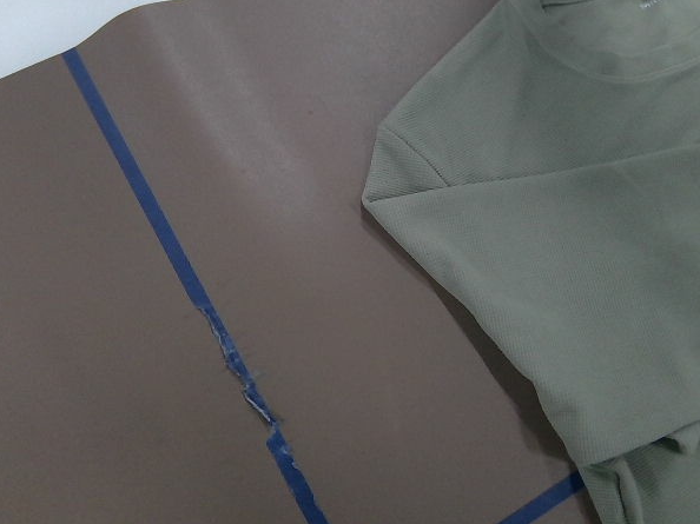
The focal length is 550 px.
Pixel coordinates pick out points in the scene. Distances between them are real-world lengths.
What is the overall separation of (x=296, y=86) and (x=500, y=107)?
140 millimetres

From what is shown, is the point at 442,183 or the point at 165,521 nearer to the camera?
the point at 165,521

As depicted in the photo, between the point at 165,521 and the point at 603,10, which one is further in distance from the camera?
the point at 603,10

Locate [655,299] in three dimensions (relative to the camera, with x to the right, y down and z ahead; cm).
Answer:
(19.6, 2.4, 35.0)

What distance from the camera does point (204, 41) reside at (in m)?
0.376

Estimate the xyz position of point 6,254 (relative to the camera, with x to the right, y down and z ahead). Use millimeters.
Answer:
(-209, -4, 333)

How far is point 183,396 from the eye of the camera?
12.62 inches

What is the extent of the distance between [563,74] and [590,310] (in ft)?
0.554

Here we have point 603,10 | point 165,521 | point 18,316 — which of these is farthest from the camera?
point 603,10

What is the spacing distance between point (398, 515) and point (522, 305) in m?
0.146

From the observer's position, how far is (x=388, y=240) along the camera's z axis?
1.153ft

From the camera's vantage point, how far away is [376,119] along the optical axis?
37.1cm

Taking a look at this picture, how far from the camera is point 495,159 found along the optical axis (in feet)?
1.206

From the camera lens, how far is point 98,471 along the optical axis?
0.308 m

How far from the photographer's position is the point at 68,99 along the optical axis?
359mm

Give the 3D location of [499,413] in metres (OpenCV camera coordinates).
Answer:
(0.090, 0.092, 0.331)

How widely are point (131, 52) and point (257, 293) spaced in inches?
7.37

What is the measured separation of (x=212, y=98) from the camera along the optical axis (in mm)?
366

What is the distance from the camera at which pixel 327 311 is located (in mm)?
338

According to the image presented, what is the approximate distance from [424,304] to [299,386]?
0.092 metres

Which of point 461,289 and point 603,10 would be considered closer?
point 461,289

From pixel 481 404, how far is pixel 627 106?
0.770 ft

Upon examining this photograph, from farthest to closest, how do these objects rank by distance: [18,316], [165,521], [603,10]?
[603,10] → [18,316] → [165,521]
